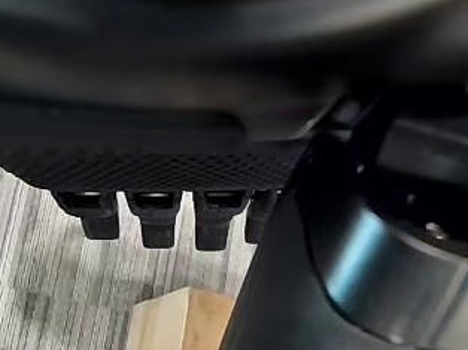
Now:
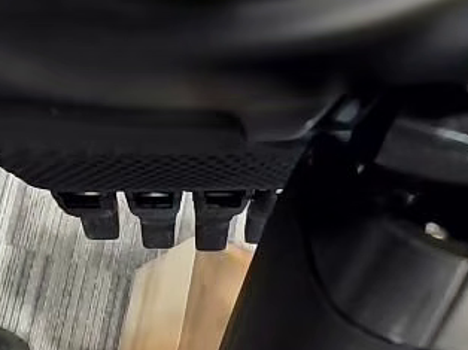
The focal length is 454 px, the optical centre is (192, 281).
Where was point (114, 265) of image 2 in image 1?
[112, 302]
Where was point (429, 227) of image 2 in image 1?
on the gripper
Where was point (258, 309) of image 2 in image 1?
on the gripper
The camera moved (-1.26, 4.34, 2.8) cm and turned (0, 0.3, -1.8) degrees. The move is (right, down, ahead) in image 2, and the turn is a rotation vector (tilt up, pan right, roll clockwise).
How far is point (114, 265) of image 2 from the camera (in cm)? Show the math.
Match in image 1: (112, 302)
Lens distortion: small
Without the rotation = (112, 302) rotated by (0, -0.3, 1.8) degrees = (109, 299)
Parallax in y = 299 - 265 = 34 px
Pixels from centre = 299 - 281 = 18 px
Depth = (focal length * move down - pixels from centre * move ahead) / parallax = (454 * 4.34 - 18 * 2.8) / 34 = (1970.36 - 50.4) / 34 = 1919.96 / 34 = 56.5 cm
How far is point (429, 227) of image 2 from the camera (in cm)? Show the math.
Match in image 1: it moves with the camera, so can't triangulate
Depth ~ 5.8 cm
